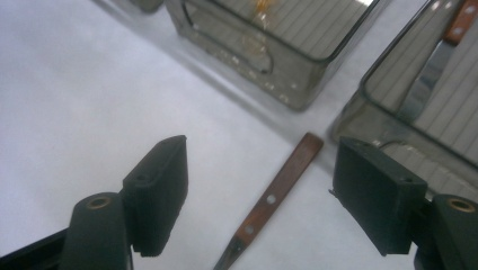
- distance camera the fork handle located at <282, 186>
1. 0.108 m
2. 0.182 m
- 2
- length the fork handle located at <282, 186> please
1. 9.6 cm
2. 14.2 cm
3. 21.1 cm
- 1
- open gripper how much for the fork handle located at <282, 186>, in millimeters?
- 14 mm
